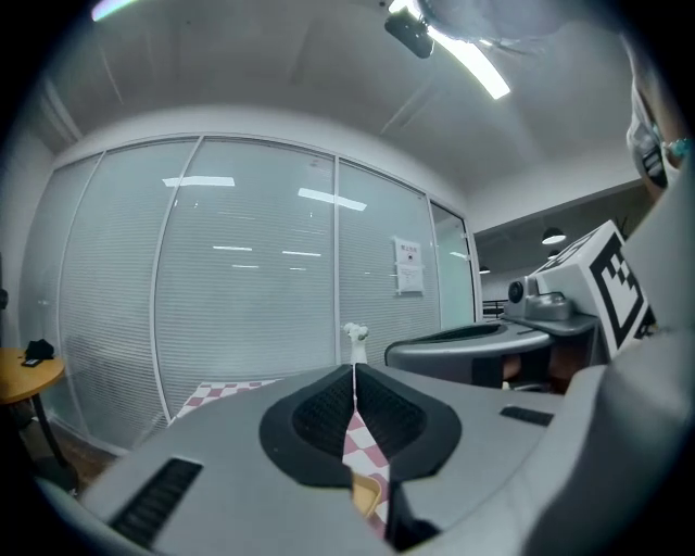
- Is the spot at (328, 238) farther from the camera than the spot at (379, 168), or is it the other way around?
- The spot at (379, 168)
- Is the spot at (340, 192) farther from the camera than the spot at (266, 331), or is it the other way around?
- The spot at (340, 192)
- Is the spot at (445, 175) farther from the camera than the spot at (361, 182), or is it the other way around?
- The spot at (445, 175)
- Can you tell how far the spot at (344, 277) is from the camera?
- 108.8 cm
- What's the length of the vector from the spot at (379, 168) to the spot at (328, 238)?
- 91.0 cm
